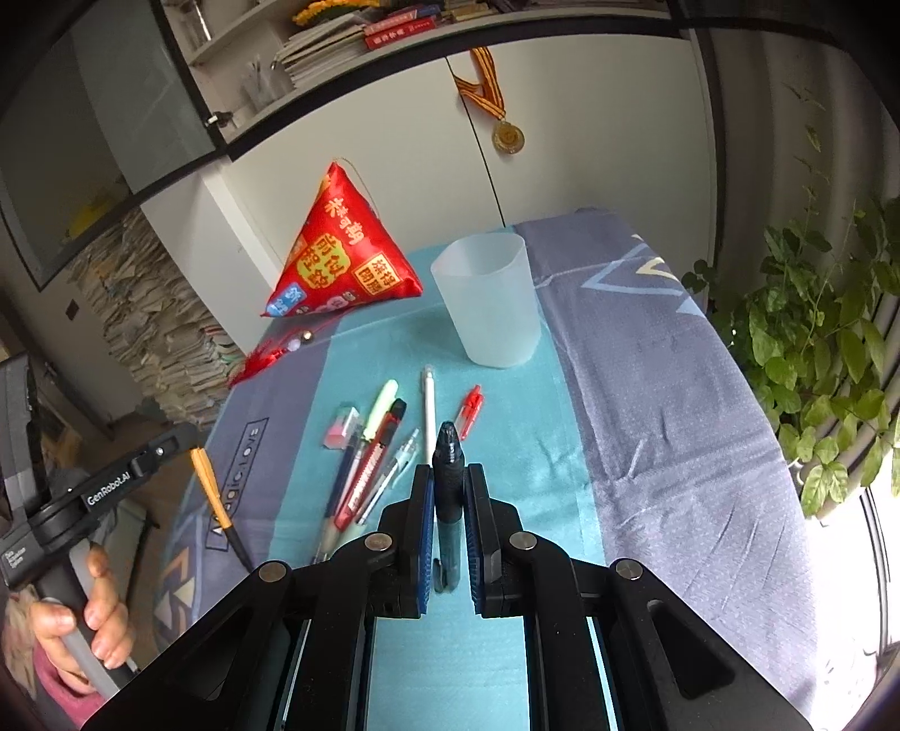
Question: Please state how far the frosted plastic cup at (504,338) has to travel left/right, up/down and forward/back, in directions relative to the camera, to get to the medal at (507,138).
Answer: right 6.7 cm / up 42.2 cm / forward 25.0 cm

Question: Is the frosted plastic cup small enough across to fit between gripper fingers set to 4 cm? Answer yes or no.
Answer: no

